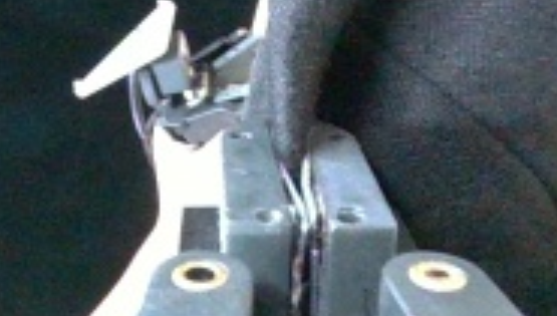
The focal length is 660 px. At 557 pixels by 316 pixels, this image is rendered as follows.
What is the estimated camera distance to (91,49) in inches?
50.68

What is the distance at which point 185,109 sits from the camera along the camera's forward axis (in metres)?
0.461

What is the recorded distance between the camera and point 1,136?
1257 mm

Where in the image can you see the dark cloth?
[555,22]

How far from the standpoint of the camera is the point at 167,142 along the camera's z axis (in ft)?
1.533

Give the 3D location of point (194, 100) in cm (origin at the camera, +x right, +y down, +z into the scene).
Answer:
(-6.1, -4.1, 46.5)

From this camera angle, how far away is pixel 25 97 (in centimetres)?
125.7

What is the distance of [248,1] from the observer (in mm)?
1403

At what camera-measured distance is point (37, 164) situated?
4.276 ft

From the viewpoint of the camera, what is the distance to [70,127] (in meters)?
1.311
